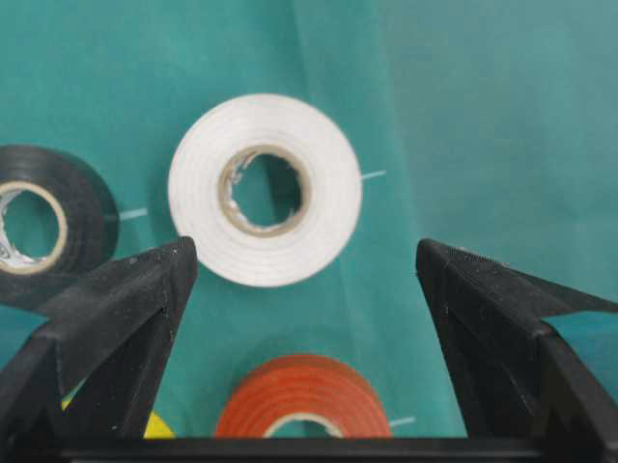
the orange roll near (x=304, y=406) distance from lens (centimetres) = 25.5
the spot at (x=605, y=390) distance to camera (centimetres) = 7.5
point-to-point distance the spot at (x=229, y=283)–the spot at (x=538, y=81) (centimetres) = 16.5
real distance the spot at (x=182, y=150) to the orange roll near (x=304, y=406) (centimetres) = 11.7
